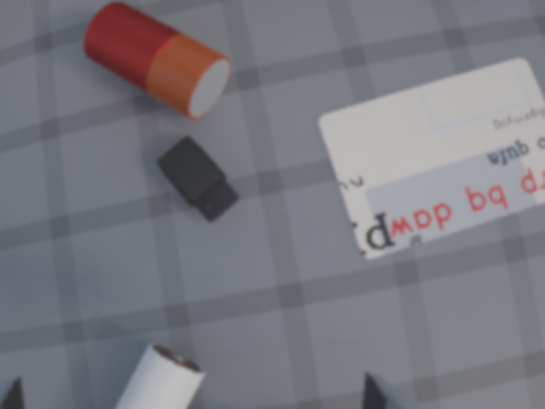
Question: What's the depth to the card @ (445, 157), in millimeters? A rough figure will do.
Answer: Around 203 mm

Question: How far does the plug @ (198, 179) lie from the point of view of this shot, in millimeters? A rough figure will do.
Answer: Around 200 mm

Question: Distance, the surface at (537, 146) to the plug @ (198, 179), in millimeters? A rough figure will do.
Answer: Around 125 mm

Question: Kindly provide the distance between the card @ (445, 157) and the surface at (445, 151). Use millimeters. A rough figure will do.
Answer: Around 2 mm

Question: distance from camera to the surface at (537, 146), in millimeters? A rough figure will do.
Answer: Around 200 mm

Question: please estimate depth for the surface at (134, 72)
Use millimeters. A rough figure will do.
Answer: Around 198 mm

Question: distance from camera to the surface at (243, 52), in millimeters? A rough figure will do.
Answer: Around 218 mm

